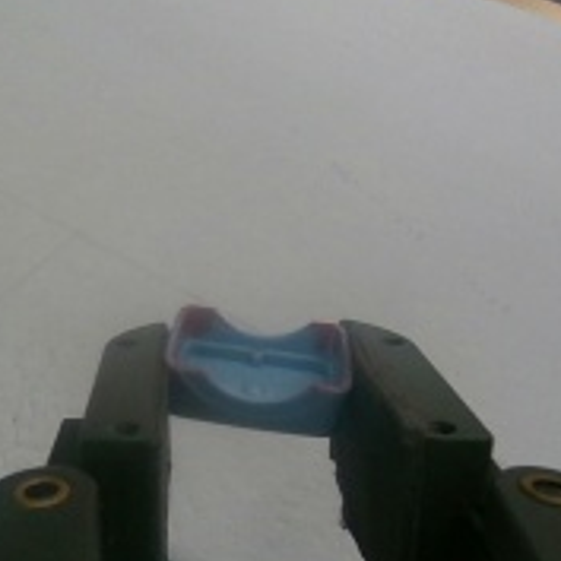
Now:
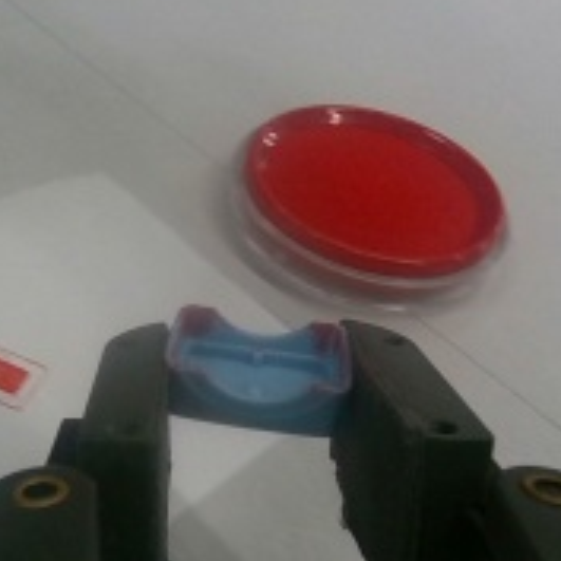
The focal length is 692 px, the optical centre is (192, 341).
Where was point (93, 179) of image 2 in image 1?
out of view
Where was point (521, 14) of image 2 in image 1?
out of view
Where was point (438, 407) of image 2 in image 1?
on the gripper
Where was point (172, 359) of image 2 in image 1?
on the gripper
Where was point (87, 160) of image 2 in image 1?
out of view
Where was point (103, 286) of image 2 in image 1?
out of view
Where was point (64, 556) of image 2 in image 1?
on the gripper
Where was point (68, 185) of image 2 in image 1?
out of view
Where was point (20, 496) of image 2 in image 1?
on the gripper
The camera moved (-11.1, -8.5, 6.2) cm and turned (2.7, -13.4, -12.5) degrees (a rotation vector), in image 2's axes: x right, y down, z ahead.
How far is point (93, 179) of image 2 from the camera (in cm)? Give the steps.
Same point in image 1: out of view, so can't triangulate
Estimated depth ≈ 20.3 cm
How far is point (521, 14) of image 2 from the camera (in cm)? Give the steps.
Same point in image 1: out of view, so can't triangulate
Estimated depth ≈ 32.6 cm
